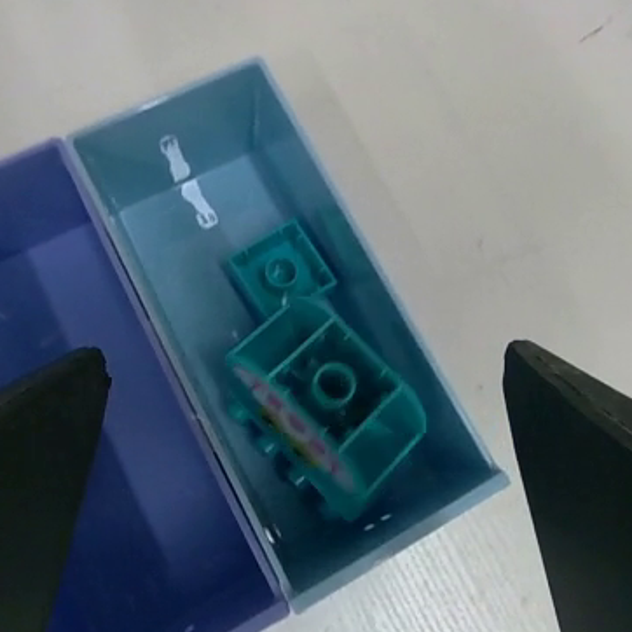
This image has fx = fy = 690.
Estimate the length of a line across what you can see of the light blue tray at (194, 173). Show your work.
Actual size ≈ 16.6 cm
Edge pixels: (143, 105), (403, 548)
Apparent size = sqrt((403 - 143)^2 + (548 - 105)^2) = 514 px
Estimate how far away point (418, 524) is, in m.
0.201
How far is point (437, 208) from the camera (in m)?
0.312
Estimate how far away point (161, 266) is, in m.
0.290
